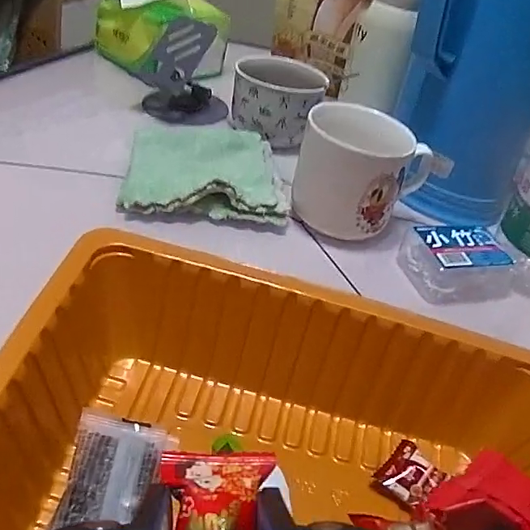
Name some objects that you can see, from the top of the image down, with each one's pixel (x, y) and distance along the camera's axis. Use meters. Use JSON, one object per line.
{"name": "gray patterned cup", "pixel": [273, 97], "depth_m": 0.492}
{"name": "white mug", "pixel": [355, 161], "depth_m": 0.394}
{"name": "green cloth", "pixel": [219, 173], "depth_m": 0.450}
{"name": "clear plastic box", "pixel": [445, 264], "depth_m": 0.407}

